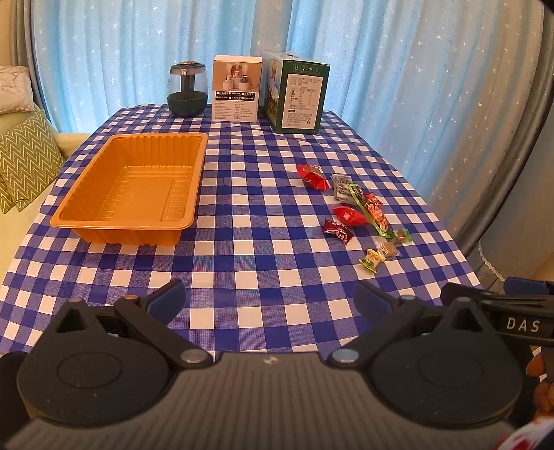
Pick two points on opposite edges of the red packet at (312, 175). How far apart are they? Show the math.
Real size ≈ 6.7 cm
Edges: (302, 164), (326, 189)
Size in the image = √((326 − 302)² + (189 − 164)²) = 35 px
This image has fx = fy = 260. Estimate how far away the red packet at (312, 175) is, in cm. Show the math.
Distance = focal length × real size / size in the image = 260 × 6.7 / 35 = 49.8 cm
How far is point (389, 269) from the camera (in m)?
0.36
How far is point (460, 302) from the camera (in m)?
0.07
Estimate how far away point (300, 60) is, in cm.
54.7
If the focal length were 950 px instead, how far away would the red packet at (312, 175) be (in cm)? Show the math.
Distance = focal length × real size / size in the image = 950 × 6.7 / 35 = 181.9 cm
